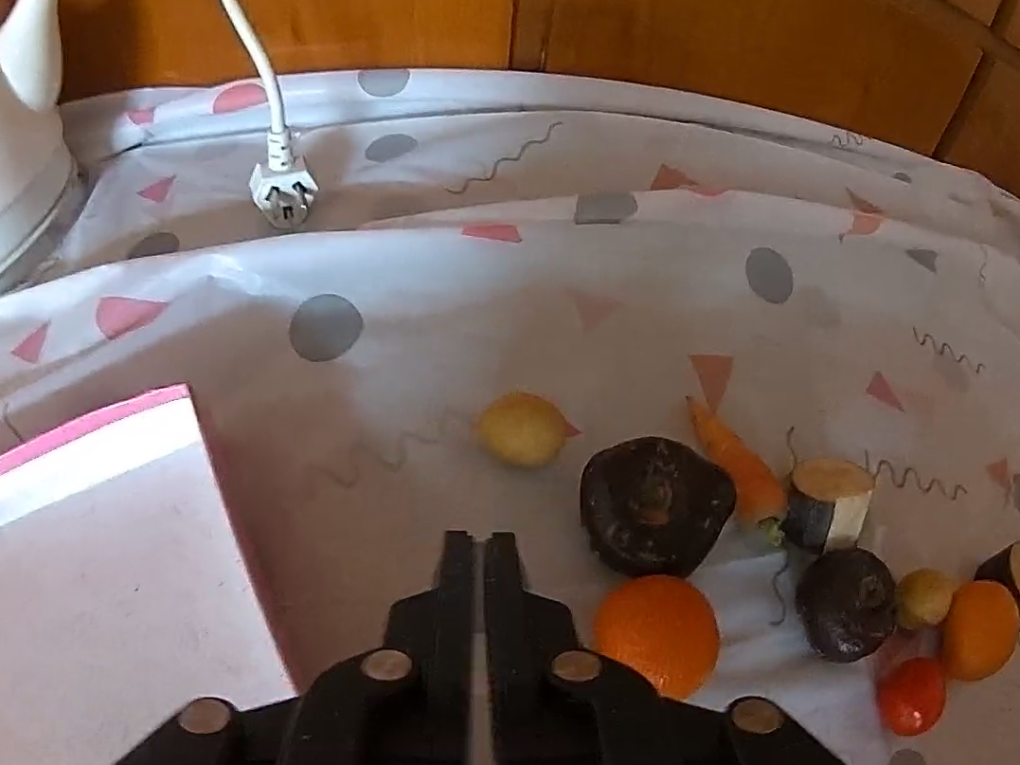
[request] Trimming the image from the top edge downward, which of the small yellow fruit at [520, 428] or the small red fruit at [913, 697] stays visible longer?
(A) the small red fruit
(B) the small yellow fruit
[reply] A
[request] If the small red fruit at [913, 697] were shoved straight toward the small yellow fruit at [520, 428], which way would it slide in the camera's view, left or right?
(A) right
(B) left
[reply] B
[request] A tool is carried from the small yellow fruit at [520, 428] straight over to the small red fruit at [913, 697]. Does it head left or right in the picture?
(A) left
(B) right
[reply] B
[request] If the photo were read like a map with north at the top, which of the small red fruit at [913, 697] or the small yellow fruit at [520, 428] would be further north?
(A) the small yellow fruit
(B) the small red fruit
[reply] A
